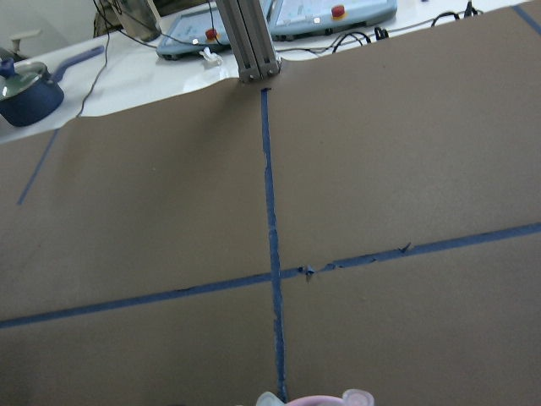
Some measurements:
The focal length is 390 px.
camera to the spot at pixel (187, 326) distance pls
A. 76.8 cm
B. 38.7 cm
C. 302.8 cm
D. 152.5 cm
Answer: B.
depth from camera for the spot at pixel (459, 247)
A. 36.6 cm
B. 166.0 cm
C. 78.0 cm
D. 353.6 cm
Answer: A.
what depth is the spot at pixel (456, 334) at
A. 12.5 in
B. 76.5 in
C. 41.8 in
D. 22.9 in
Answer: A.
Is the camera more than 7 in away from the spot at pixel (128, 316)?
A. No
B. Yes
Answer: B.
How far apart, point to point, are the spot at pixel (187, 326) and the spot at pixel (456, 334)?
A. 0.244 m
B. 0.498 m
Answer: A.
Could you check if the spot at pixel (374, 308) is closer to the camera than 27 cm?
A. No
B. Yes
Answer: A.
